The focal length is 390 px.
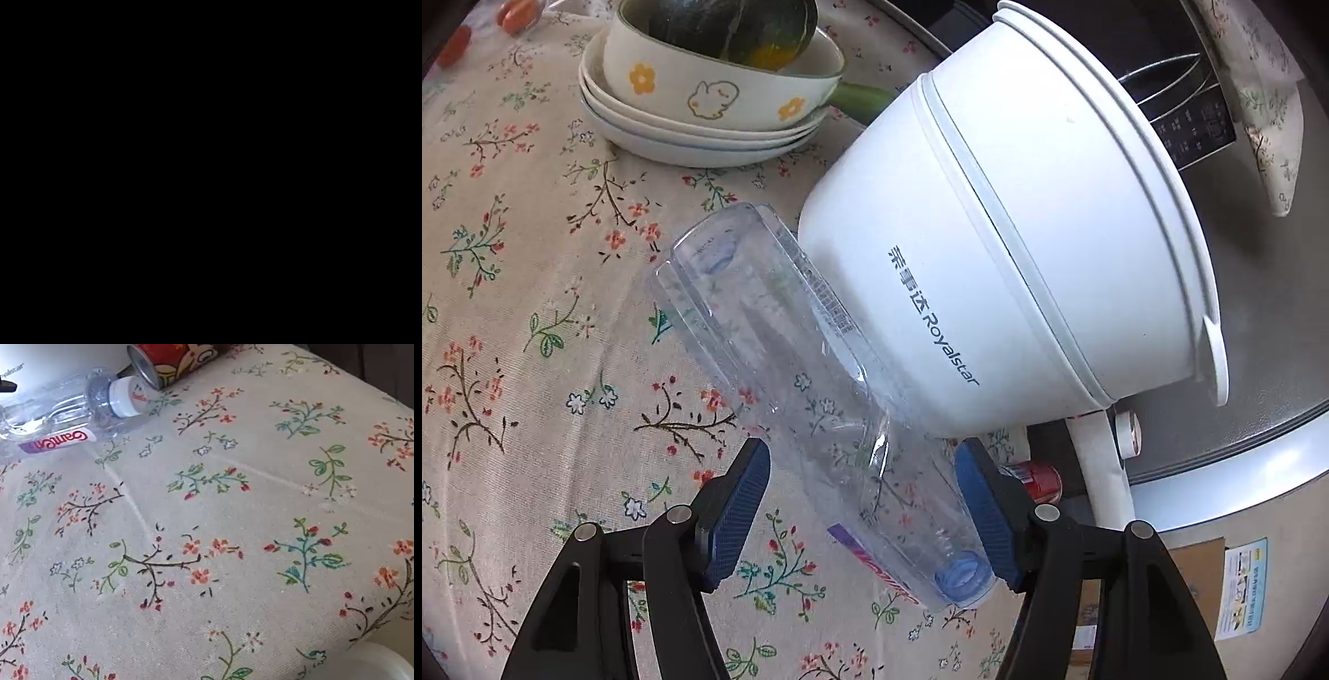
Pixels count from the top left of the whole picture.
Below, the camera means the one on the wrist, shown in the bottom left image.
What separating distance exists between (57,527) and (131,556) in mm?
75

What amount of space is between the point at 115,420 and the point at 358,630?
224mm

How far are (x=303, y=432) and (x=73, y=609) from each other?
6.83 inches

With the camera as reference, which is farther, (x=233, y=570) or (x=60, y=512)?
(x=60, y=512)

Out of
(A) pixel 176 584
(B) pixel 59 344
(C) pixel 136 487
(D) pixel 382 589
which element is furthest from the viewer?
(B) pixel 59 344

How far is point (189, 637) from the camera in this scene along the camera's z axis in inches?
6.83

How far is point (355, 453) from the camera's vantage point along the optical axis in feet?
0.707

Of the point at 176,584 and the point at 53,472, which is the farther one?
the point at 53,472

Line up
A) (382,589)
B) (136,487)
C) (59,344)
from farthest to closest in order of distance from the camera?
(59,344)
(136,487)
(382,589)

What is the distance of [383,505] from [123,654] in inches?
5.86

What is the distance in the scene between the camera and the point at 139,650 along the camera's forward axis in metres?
0.177

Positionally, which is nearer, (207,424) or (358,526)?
(358,526)

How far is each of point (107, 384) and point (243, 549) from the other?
0.169m

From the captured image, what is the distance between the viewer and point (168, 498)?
23.9cm

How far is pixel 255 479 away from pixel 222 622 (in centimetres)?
8.9

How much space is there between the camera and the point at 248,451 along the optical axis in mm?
245

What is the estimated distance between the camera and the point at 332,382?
0.879 feet

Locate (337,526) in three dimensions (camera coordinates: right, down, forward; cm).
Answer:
(6.4, 0.6, 18.7)

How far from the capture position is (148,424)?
0.997 feet

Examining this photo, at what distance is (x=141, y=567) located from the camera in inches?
8.27

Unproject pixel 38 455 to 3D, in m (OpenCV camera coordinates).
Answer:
(-0.153, -0.057, 0.339)

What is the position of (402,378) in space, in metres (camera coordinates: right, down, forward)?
(0.211, -0.155, 0.379)

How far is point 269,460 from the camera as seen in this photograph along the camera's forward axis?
233 millimetres
